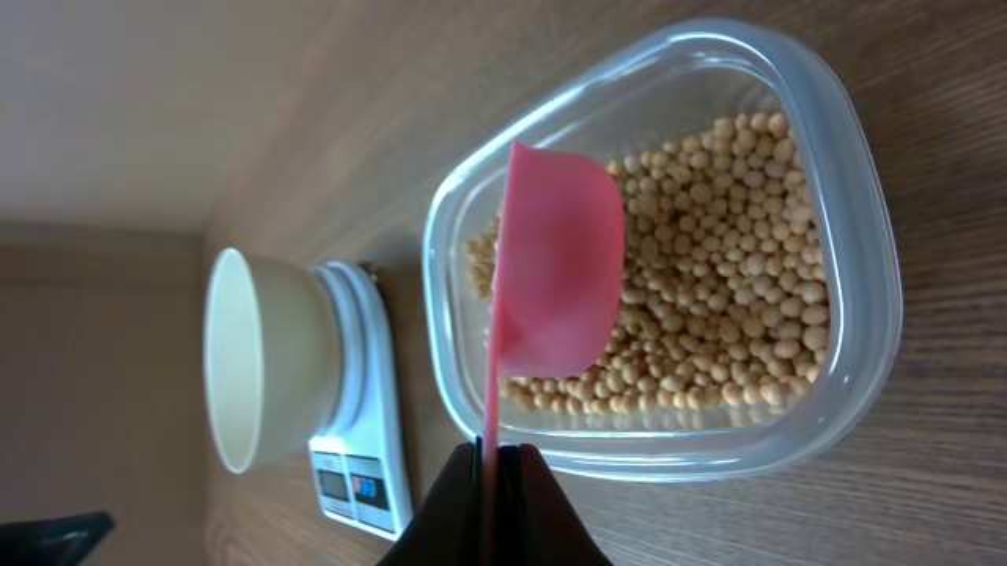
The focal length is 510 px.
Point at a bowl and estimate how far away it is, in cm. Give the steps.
Pixel: (271, 335)
Endpoints: (269, 260), (275, 459)
Size in the image = sqrt((275 - 269)**2 + (459 - 260)**2) = 199 px
True size ~ 13.9 cm
Depth = focal length * true size / size in the image = 510 * 13.9 / 199 = 35.6 cm
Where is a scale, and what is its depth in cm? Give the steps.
Pixel: (357, 463)
Endpoints: (334, 262), (366, 531)
Size in the image = sqrt((366 - 334)**2 + (531 - 262)**2) = 271 px
True size ~ 21.4 cm
Depth = focal length * true size / size in the image = 510 * 21.4 / 271 = 40.3 cm
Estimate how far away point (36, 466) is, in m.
0.871
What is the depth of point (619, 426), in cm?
16.7
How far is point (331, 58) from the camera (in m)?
0.502
